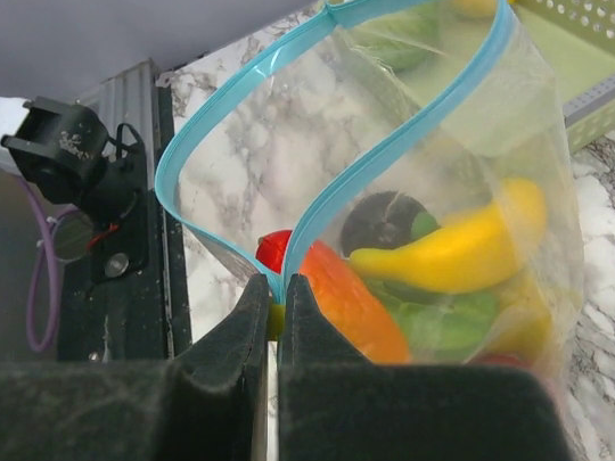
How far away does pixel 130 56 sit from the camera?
0.690 m

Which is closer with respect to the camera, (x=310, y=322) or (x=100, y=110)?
(x=310, y=322)

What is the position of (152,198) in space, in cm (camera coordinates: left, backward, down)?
(18.4, -52.7, -3.8)

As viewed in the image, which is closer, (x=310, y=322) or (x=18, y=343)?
(x=310, y=322)

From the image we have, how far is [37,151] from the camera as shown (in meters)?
0.401

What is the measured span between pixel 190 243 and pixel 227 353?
41.1 centimetres

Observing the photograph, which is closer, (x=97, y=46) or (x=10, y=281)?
(x=10, y=281)

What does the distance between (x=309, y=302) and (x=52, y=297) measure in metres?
0.485

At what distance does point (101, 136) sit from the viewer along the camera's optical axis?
0.453 meters

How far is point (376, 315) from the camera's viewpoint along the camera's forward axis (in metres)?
0.207

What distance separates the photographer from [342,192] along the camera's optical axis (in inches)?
6.02

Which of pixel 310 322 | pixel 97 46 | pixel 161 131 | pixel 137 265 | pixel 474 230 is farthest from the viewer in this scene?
pixel 97 46

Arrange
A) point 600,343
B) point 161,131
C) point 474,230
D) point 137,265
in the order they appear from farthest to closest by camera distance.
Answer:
point 161,131 > point 137,265 > point 600,343 > point 474,230

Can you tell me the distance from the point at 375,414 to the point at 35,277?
59.4 cm

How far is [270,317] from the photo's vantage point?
0.359 feet

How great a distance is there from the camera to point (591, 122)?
0.350m

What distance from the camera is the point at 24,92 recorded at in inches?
27.27

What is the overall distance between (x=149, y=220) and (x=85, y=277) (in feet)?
0.314

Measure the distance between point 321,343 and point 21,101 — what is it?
45.4 cm

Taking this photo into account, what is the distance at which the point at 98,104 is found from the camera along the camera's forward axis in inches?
27.16

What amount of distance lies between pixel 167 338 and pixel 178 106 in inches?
13.23

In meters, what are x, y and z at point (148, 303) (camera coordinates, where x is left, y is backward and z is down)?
(0.163, -0.455, 0.074)

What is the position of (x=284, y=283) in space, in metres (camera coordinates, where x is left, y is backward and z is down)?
(0.007, -0.137, 0.016)
